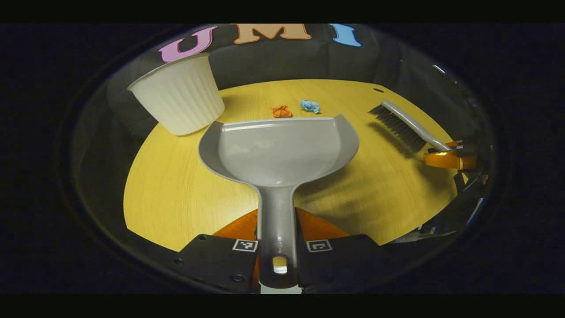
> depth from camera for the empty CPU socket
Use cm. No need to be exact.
not in frame
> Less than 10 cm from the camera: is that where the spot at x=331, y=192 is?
no
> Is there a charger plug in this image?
no
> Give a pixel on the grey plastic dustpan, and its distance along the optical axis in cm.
x=278, y=148, 19 cm
